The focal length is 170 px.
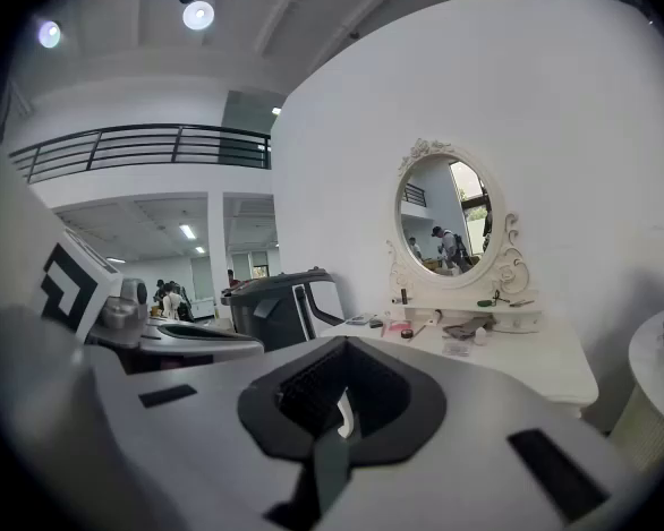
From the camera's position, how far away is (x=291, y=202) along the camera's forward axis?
1.98m

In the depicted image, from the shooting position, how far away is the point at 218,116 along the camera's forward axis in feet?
7.60

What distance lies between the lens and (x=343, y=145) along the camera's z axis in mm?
1096

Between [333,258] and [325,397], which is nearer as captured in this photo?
[325,397]

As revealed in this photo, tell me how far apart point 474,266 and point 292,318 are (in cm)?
91.5

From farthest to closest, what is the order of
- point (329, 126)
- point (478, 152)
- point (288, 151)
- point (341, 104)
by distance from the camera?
point (288, 151), point (329, 126), point (341, 104), point (478, 152)

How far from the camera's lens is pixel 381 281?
99.8 cm

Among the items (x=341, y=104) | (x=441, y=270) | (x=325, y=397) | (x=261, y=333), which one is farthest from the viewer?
(x=341, y=104)

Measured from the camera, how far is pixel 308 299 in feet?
3.27

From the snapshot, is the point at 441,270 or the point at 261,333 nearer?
the point at 441,270

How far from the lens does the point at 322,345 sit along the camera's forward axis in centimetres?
9.5

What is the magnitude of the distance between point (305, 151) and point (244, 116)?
243.1 centimetres

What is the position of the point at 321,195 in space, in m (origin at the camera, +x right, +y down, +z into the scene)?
(-0.099, -0.610, 1.424)

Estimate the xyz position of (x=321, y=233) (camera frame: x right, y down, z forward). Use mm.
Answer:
(-96, -279, 1497)

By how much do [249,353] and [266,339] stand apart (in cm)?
82.7

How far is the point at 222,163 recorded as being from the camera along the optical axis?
2.29 metres

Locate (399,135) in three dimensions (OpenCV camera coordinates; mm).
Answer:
(349, -690, 727)

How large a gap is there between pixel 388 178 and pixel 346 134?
563 mm

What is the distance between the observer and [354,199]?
1.09 metres

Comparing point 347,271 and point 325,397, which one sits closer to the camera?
point 325,397

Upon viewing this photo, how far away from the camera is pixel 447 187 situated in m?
0.63

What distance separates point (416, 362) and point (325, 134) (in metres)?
1.68

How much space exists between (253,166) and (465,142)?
9.626 feet
